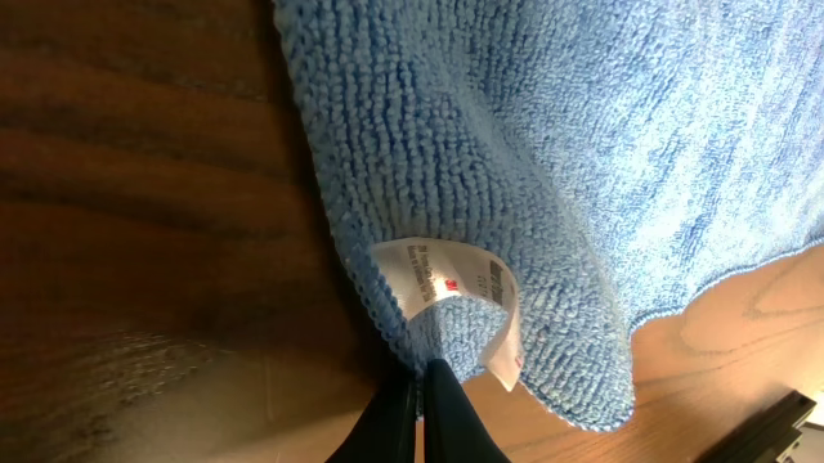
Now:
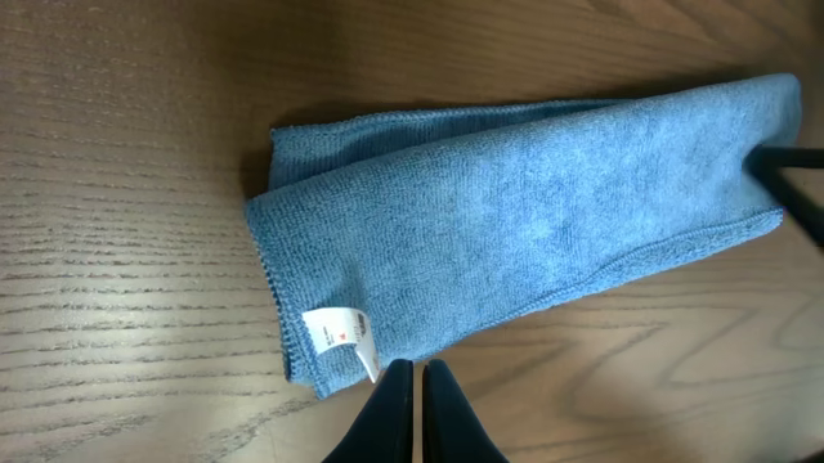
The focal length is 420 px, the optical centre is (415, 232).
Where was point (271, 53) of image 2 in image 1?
out of view
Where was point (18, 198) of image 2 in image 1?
out of view
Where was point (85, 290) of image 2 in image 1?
out of view
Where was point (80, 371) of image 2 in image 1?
out of view
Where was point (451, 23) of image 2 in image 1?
out of view
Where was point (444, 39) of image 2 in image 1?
out of view
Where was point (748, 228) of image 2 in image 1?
out of view
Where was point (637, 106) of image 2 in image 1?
out of view
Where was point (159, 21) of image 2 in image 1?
out of view
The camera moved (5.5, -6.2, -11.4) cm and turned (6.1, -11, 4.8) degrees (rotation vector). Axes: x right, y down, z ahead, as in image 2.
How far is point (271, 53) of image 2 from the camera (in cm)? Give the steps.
Match in image 1: out of view, so can't triangulate
Estimated depth ≈ 14.8 cm
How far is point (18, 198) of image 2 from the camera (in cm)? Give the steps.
Match in image 1: out of view, so can't triangulate
Estimated depth ≈ 13.0 cm
